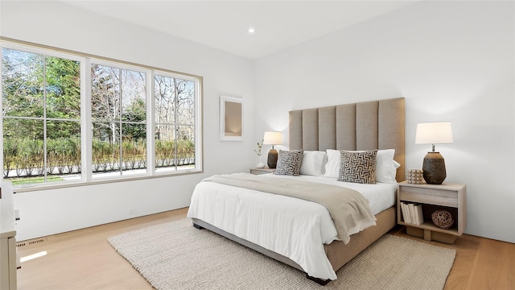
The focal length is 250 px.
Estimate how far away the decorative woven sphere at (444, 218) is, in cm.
270.1
